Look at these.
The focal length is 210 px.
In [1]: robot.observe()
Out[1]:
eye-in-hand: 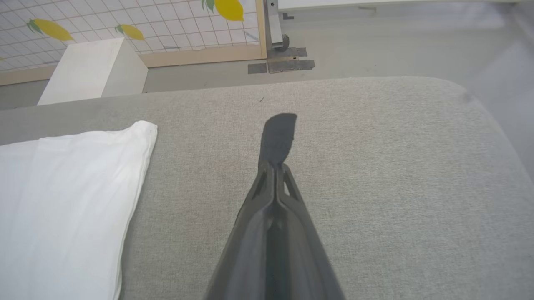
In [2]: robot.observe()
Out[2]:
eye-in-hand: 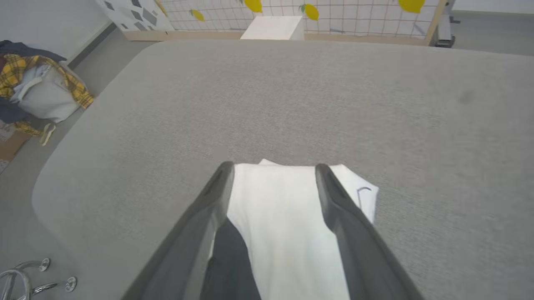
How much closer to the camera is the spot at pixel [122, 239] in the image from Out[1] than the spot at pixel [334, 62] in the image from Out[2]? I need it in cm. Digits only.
14.2
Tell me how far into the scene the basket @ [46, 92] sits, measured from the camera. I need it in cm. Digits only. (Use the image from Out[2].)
109.0
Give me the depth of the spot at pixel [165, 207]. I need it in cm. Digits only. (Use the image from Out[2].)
28.2
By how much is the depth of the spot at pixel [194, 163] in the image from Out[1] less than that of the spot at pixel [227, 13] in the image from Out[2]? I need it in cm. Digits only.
72.8
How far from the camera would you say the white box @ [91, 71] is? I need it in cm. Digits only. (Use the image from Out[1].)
62.5
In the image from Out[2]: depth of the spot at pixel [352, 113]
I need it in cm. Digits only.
27.2
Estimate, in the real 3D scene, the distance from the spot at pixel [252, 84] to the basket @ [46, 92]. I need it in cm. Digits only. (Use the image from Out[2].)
143.9
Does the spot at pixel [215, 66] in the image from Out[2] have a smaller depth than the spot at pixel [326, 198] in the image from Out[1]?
No
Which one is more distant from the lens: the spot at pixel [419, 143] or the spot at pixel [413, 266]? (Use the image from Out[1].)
spot at pixel [419, 143]
